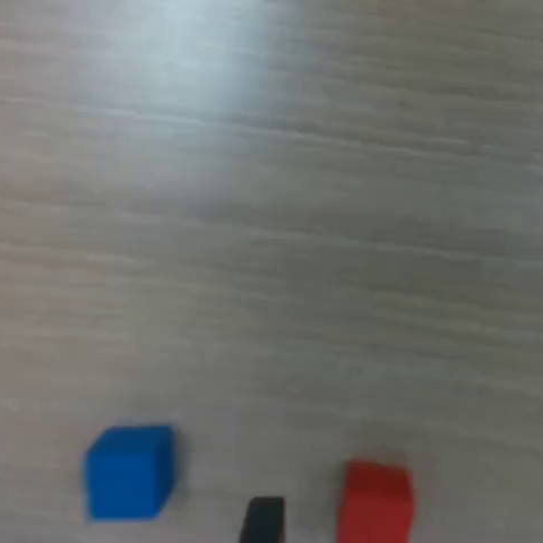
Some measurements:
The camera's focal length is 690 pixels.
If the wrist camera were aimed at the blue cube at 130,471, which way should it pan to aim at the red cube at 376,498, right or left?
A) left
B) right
B)
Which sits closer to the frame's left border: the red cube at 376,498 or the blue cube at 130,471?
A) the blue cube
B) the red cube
A)
